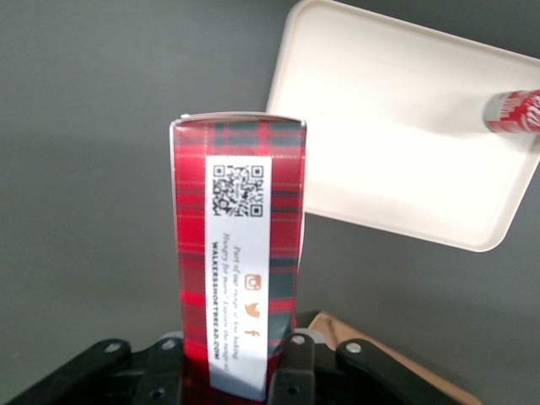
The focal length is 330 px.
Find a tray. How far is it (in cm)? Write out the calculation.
Location: (391, 93)
Opposite edges: (378, 227), (428, 28)
Apparent size = sqrt((428 - 378)^2 + (227 - 28)^2) = 205 px
Physical size: about 26.6 cm
Distance = focal length * physical size / apparent size = 330 * 26.6 / 205 = 42.8 cm
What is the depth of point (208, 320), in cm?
10.0
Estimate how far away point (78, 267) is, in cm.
49.0
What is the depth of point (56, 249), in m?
0.482
